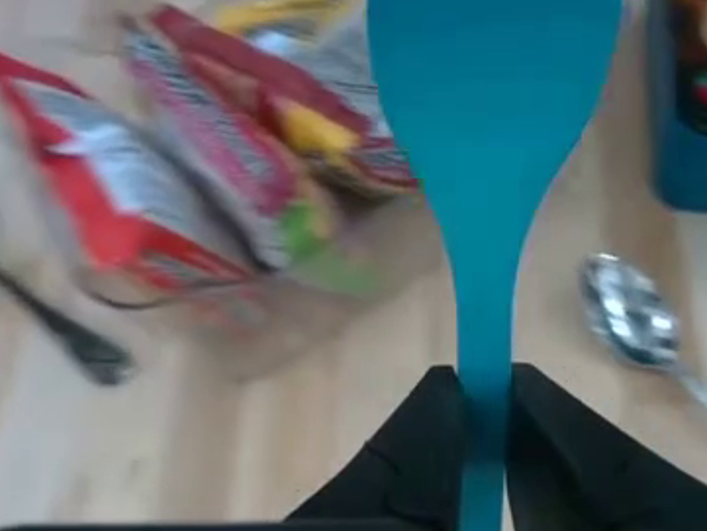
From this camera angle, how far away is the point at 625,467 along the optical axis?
65 mm

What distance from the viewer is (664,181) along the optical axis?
1.039ft

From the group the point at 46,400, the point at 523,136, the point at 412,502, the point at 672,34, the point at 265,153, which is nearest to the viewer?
the point at 412,502

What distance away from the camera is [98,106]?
28.0cm

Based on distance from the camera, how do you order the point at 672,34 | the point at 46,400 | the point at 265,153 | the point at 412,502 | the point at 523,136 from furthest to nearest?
1. the point at 46,400
2. the point at 672,34
3. the point at 265,153
4. the point at 523,136
5. the point at 412,502

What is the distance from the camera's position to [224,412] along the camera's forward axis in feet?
1.044

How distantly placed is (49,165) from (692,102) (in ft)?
0.888

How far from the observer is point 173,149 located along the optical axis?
0.281m

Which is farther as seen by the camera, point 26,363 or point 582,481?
point 26,363

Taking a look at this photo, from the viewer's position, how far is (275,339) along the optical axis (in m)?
0.332

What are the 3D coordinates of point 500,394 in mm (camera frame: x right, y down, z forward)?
(22, 20, 94)

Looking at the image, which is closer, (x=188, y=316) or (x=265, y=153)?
(x=265, y=153)

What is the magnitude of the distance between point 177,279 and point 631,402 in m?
0.210

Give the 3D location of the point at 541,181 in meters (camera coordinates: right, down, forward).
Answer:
(0.027, -0.012, 0.090)

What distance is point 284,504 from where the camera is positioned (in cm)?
29.0

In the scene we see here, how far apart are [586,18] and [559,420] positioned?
0.054 metres

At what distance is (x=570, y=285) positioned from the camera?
1.045ft

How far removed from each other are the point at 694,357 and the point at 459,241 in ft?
0.819

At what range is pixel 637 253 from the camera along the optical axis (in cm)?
32.1

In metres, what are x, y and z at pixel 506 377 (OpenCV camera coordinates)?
(0.023, 0.017, 0.094)

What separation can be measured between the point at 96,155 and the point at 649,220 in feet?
0.877

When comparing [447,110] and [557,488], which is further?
[447,110]
